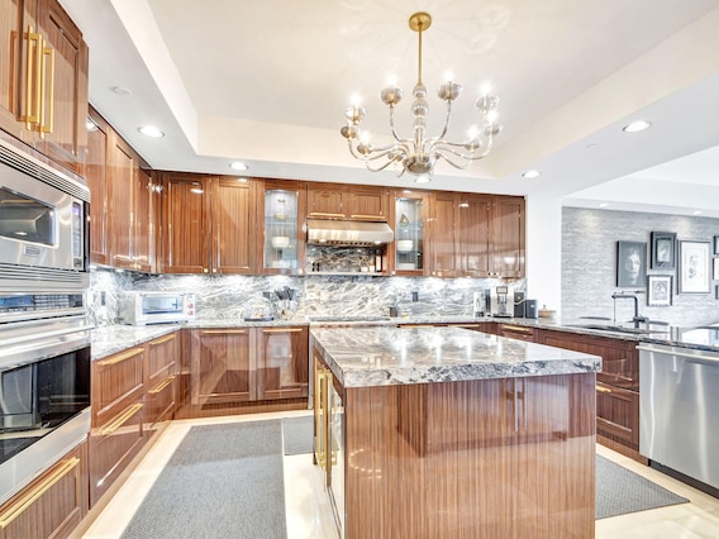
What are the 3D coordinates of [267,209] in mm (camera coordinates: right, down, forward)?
(-1031, -679, 4157)

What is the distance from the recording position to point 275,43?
2.33 m

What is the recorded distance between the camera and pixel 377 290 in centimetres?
468

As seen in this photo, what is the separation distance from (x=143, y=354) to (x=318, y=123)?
2.49 metres

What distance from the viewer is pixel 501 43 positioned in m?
2.26

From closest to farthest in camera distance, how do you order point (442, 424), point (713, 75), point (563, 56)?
point (442, 424), point (713, 75), point (563, 56)

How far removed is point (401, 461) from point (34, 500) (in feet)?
4.65

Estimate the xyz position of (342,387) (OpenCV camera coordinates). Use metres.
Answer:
(-0.07, 0.48, 1.49)

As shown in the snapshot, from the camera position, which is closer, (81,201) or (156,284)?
(81,201)

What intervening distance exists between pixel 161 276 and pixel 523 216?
4.50 m

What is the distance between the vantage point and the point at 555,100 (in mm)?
2967

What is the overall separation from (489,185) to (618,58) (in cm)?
202

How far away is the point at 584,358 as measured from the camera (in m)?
1.51

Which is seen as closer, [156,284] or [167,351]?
[167,351]

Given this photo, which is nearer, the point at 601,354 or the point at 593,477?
the point at 593,477

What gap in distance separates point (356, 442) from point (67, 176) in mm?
1685

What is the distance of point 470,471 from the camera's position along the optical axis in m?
1.51

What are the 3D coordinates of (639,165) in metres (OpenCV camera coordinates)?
(2.72, -1.01, 3.47)

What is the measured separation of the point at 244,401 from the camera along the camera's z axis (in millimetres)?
3793

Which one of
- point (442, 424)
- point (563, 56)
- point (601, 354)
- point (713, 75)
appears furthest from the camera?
point (601, 354)

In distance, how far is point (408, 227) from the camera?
4529 mm

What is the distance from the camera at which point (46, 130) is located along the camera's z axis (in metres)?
1.50

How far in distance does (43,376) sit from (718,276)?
918 centimetres
